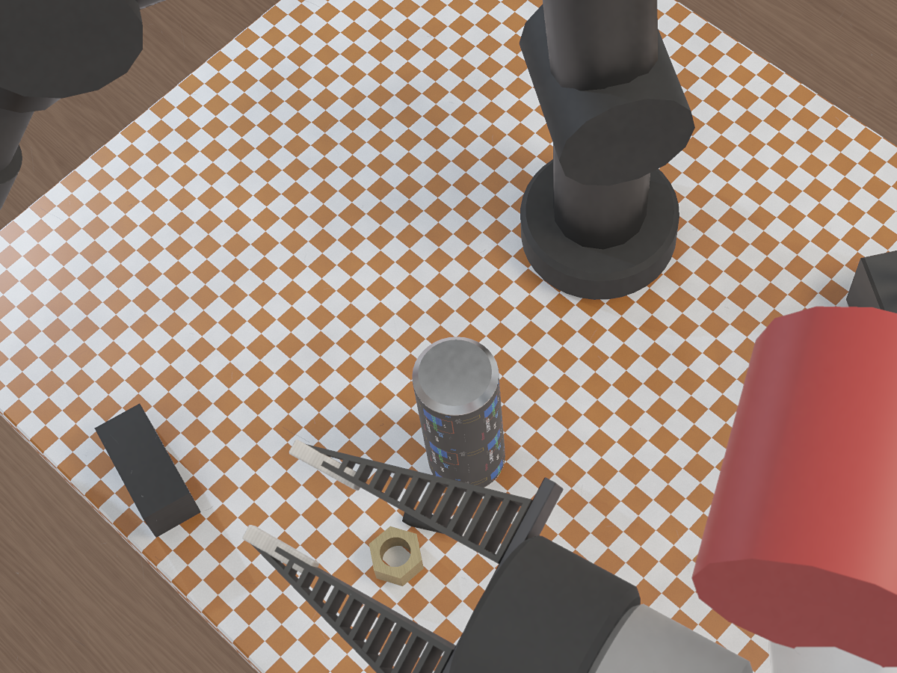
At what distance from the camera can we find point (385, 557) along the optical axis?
3.292 feet

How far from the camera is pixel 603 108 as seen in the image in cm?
89.1

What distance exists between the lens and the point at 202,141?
1170 millimetres

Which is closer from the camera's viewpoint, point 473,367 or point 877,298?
point 473,367

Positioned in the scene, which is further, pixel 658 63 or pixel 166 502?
pixel 166 502

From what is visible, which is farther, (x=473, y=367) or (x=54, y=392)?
(x=54, y=392)

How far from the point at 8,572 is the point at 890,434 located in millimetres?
1695

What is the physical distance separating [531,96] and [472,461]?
336mm

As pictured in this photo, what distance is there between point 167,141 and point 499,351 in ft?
1.052

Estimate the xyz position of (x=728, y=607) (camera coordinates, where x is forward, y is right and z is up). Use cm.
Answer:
(51.2, 9.5, -9.2)

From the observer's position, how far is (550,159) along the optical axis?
1.142m

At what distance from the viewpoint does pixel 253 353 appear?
3.547 ft

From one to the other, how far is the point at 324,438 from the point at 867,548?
628 millimetres

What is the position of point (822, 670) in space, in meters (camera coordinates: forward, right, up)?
(0.524, 0.130, -0.116)

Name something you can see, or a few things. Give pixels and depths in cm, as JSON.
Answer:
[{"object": "nut", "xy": [389, 542], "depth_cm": 99.7}]

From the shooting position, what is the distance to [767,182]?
1119mm

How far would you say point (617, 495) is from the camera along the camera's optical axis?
1013mm

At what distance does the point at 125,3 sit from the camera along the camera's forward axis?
0.741 meters
